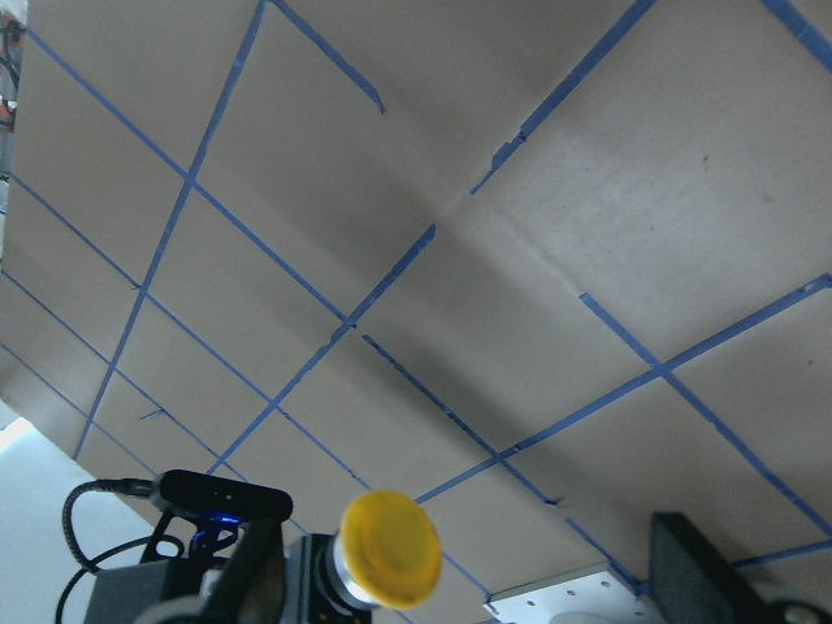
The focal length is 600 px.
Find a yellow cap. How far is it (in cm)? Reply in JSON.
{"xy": [388, 538], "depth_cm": 27.0}
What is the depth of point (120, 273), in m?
0.845
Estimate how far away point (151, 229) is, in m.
0.760
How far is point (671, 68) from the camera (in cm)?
41.8
